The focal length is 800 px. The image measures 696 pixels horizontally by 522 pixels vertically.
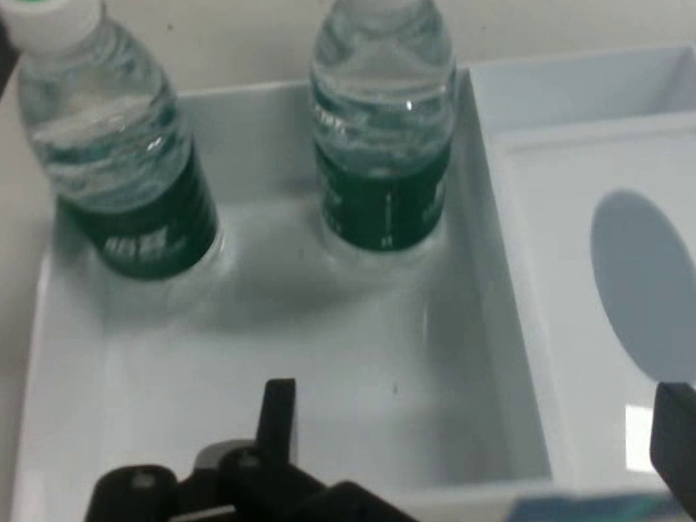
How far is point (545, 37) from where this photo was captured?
482mm

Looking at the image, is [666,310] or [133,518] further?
[666,310]

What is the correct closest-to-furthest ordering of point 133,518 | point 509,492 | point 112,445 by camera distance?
1. point 133,518
2. point 509,492
3. point 112,445

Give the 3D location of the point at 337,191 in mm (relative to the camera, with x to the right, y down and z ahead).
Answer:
(-5, -31, 359)

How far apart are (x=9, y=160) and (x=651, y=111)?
35.0 cm

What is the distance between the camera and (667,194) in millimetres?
355

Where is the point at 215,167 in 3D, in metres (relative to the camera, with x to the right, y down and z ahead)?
(-0.071, -0.050, 0.426)

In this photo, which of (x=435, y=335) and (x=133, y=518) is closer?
(x=133, y=518)

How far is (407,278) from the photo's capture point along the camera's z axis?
402 millimetres

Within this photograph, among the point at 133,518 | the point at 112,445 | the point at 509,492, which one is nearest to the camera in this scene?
the point at 133,518

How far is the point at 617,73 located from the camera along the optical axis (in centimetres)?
41.2

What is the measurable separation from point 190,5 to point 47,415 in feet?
0.949

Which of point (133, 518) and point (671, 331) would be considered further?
point (671, 331)

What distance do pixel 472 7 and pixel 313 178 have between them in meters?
0.158

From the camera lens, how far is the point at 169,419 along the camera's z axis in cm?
37.0

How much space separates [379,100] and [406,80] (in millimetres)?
13

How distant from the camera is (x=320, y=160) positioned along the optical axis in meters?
0.353

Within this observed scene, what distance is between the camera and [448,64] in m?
0.313

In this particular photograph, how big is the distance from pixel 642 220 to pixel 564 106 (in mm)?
104

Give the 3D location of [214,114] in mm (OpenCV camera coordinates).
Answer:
(-68, -74, 406)

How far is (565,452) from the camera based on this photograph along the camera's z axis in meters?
0.295

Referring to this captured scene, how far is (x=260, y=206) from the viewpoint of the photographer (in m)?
0.431

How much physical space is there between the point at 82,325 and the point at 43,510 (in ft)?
0.294
